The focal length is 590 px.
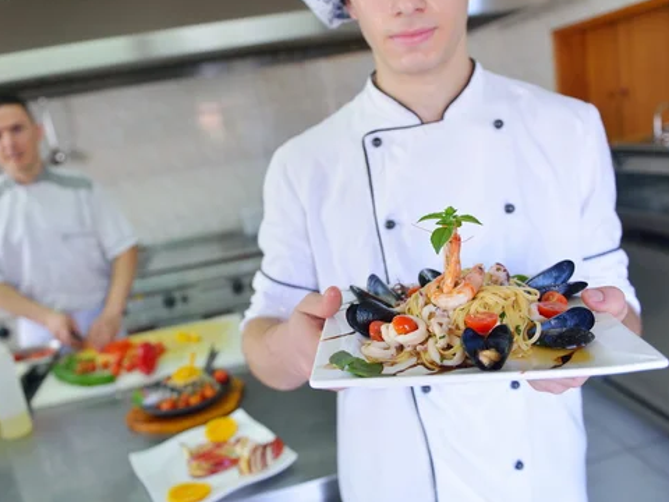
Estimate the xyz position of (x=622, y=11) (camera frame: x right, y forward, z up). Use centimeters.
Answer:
(125, 258, 104)

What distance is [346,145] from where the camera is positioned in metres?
1.01

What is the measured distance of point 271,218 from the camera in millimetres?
1017

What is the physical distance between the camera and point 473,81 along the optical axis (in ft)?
3.19

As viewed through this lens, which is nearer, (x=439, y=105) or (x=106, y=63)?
(x=439, y=105)

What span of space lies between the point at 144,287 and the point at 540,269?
228 centimetres

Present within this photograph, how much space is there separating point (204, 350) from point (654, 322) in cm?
164

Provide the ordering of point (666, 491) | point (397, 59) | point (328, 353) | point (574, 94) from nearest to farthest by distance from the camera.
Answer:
point (328, 353) < point (397, 59) < point (666, 491) < point (574, 94)

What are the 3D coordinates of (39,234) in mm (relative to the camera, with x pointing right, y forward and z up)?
(-1150, 2235, 63)

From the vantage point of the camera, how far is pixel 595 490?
78.5 inches

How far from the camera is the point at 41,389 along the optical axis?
4.92ft

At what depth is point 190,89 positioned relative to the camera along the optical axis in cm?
322

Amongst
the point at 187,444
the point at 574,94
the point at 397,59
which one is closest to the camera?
the point at 397,59

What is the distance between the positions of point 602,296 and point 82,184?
2038 mm

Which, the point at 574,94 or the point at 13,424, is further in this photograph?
the point at 574,94

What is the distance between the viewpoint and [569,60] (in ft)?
9.58

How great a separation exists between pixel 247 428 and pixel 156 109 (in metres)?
2.46

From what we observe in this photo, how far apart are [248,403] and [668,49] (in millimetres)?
2331

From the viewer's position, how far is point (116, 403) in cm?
141

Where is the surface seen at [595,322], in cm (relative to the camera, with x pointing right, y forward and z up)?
(32, 73, -9)

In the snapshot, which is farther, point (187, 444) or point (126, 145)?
point (126, 145)

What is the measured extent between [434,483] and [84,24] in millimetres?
1873

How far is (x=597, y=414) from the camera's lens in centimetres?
246
